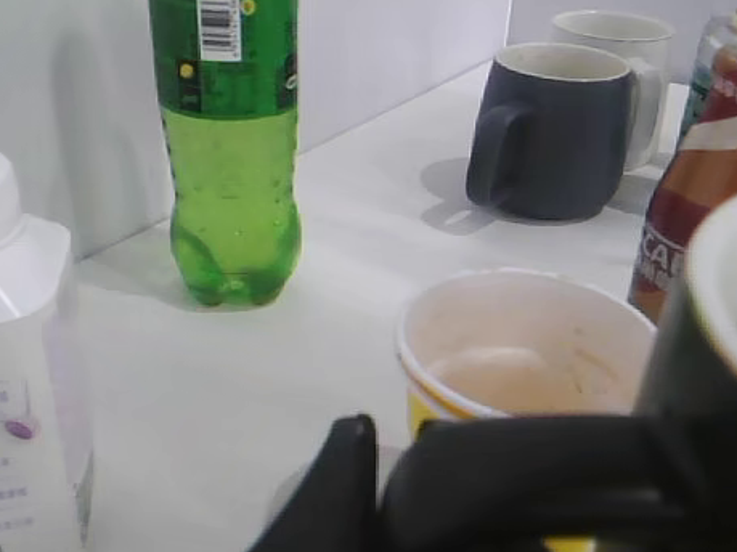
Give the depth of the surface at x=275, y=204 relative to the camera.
Roughly 356 millimetres.
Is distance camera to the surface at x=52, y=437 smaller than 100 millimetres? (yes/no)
No.
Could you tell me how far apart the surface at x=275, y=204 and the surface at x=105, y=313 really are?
Roughly 91 millimetres.
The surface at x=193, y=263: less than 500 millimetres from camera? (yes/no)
Yes.
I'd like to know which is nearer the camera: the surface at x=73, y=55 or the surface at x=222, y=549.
The surface at x=222, y=549.
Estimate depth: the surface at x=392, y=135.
Roughly 584 millimetres.
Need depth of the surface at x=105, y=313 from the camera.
Roughly 359 millimetres.
